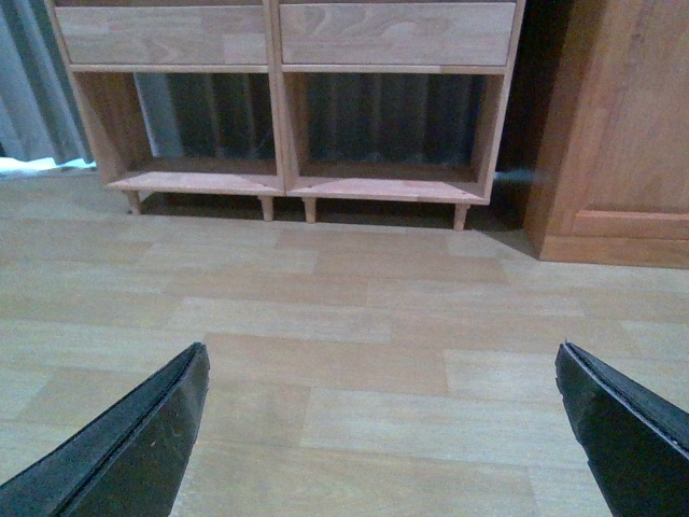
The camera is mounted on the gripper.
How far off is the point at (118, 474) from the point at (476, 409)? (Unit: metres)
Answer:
0.734 metres
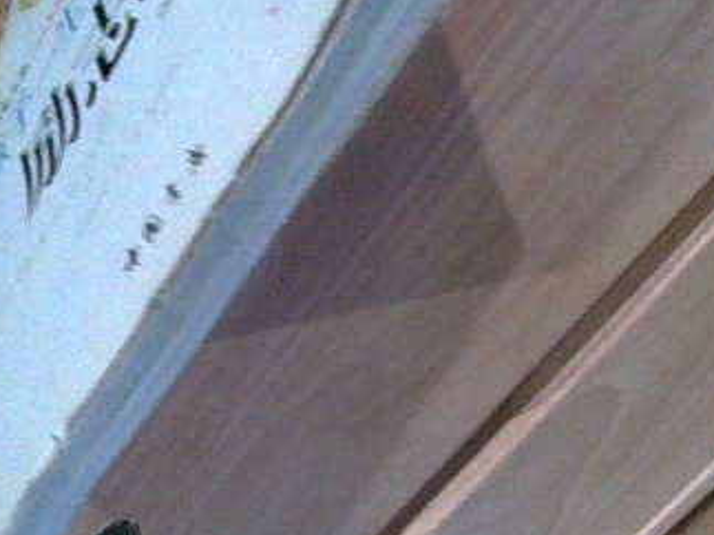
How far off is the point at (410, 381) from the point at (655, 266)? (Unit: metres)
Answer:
0.090 metres
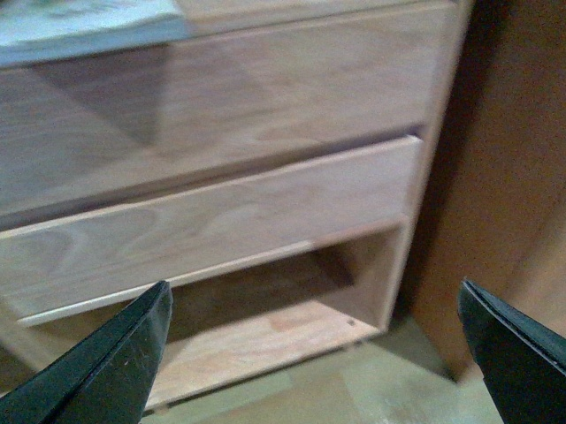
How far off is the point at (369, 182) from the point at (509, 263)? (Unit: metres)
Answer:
0.231 metres
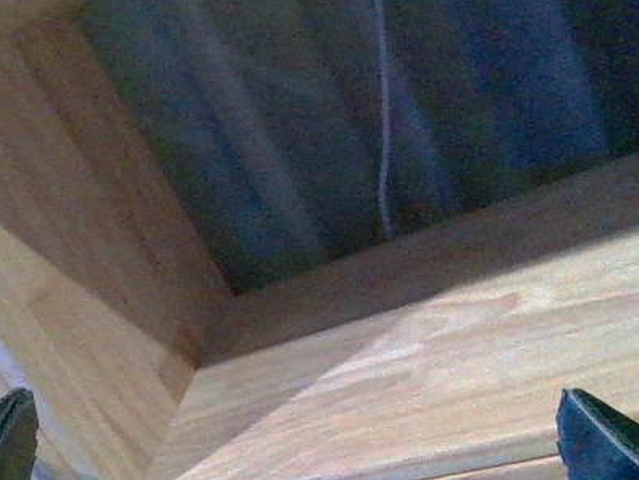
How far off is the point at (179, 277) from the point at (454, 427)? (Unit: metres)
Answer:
0.322 metres
